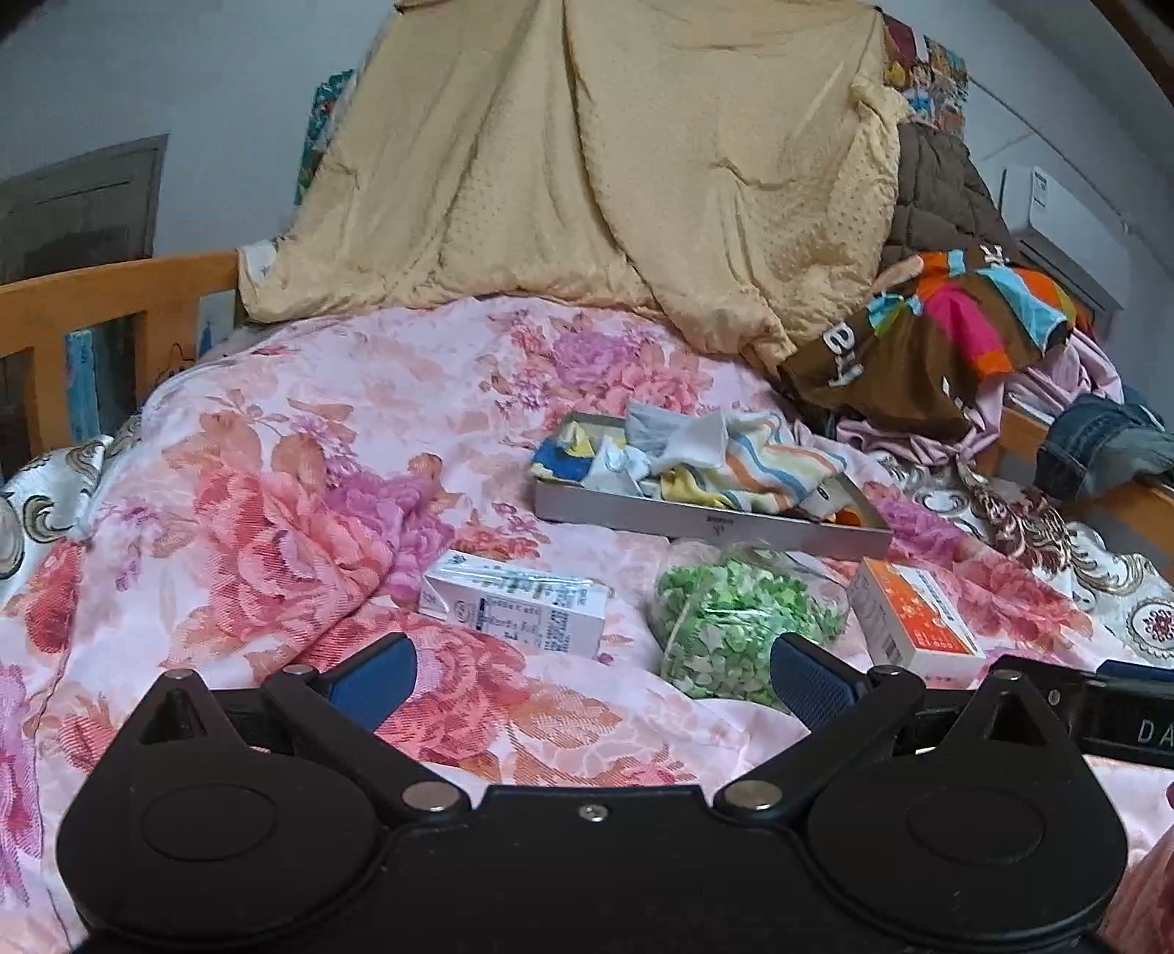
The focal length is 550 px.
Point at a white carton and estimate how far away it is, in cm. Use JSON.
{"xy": [514, 602], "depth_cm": 31.4}
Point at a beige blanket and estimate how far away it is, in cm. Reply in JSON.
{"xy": [588, 162], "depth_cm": 94.5}
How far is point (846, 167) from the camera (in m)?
0.809
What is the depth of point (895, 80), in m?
1.033
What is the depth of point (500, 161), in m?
0.871
